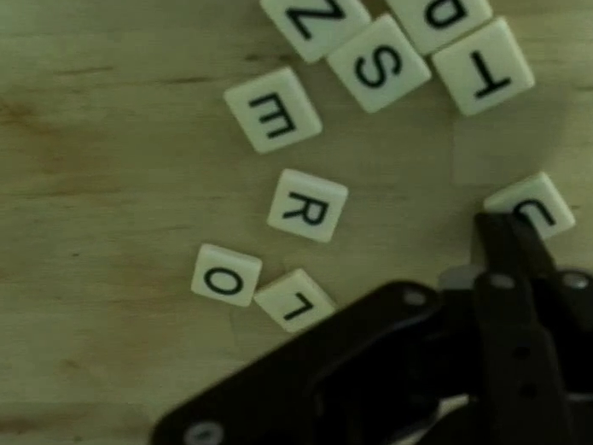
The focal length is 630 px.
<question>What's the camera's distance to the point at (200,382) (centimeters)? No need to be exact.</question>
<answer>23</answer>
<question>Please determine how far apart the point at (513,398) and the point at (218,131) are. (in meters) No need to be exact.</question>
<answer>0.11</answer>
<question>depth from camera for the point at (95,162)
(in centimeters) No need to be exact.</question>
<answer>18</answer>
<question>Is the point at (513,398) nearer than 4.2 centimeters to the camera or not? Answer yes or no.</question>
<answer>No.</answer>
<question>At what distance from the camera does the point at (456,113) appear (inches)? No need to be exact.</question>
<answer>6</answer>
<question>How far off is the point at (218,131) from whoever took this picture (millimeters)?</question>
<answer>168</answer>
